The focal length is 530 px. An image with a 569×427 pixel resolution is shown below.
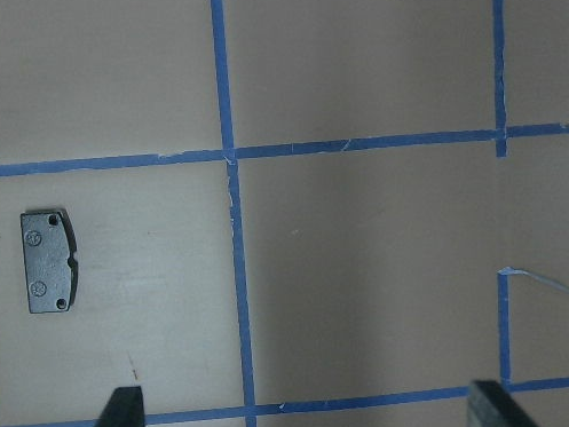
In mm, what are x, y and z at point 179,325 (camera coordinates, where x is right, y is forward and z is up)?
(-96, 482, -102)

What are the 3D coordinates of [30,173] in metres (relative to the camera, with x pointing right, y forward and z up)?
(-0.222, 0.455, 0.035)

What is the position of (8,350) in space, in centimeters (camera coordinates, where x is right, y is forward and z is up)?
(-25.0, 47.2, -12.5)

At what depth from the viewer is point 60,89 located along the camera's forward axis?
448mm

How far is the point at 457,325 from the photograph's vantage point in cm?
50.3

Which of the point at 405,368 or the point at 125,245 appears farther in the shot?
the point at 405,368

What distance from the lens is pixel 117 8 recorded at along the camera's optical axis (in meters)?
0.444

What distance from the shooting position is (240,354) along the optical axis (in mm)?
490

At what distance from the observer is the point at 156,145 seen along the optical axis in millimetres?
461

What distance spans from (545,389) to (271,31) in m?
0.420

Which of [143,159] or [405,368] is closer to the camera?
[143,159]

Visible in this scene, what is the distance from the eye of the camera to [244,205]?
47.3 cm

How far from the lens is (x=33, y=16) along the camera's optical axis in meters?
0.439

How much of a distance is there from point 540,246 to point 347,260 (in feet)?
0.588

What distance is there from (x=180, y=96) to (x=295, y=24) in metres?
0.118

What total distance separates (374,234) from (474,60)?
177 millimetres

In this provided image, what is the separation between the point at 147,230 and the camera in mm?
469

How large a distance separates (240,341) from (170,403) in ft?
0.289

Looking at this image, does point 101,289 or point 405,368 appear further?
point 405,368

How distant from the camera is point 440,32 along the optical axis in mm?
468

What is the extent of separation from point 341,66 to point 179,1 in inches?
5.93
